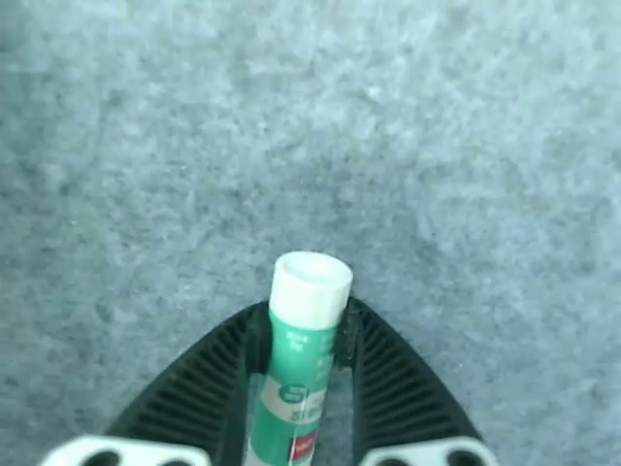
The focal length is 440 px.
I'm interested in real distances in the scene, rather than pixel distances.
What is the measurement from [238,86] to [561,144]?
7.7 centimetres

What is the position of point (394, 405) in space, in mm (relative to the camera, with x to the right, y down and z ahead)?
(14, 34, 87)

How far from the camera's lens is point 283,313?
0.357 feet

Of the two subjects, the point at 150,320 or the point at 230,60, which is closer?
the point at 230,60

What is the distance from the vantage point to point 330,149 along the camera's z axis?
105mm

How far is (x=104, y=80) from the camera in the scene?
0.321 feet

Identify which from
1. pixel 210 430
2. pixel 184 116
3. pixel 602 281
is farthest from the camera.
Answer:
pixel 602 281

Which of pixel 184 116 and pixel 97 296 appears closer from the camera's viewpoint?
pixel 184 116

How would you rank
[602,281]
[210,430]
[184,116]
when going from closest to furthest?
[210,430], [184,116], [602,281]

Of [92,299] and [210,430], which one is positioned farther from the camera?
[92,299]

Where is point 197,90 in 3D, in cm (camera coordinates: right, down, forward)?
(-2.8, -3.2, 9.9)

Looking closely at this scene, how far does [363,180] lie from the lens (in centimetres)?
10.8

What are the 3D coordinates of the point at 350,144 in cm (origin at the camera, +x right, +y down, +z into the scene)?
(0.7, -2.1, 10.4)

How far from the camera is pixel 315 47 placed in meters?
0.10

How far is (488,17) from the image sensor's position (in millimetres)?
93

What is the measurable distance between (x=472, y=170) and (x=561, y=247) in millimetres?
34

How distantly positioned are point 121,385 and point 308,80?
4.26 inches

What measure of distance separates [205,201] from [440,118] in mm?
61

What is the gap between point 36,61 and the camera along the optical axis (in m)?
0.10

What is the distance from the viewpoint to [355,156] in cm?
10.6

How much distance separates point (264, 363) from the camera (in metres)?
0.11

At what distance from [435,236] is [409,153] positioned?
0.02m

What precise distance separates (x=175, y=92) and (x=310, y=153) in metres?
0.03
